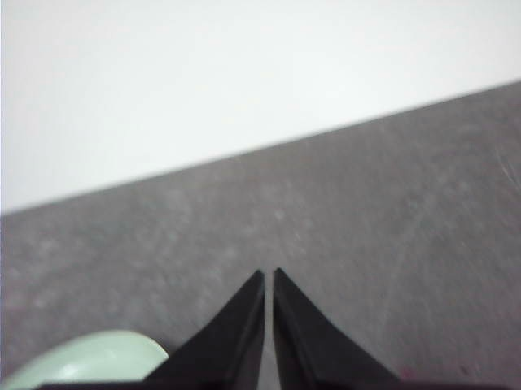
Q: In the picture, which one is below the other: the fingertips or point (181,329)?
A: Point (181,329)
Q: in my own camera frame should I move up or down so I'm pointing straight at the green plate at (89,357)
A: Down
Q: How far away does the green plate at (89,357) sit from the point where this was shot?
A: About 34.0 centimeters
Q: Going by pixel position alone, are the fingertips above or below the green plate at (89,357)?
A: Above
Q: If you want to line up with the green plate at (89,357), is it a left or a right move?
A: Left
